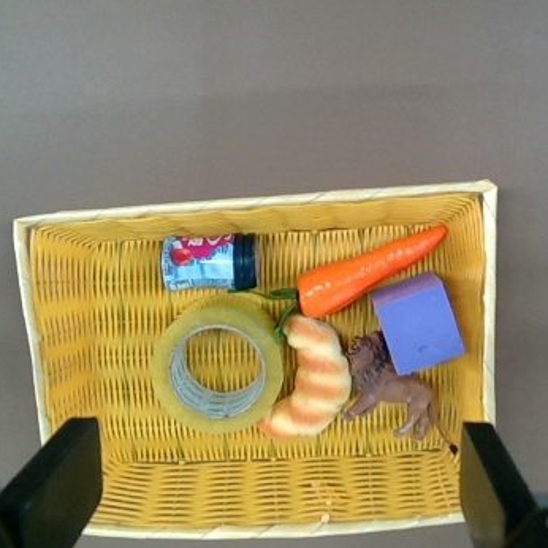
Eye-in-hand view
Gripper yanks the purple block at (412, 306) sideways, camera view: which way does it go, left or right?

Left.

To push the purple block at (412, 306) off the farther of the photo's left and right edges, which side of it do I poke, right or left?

Right.

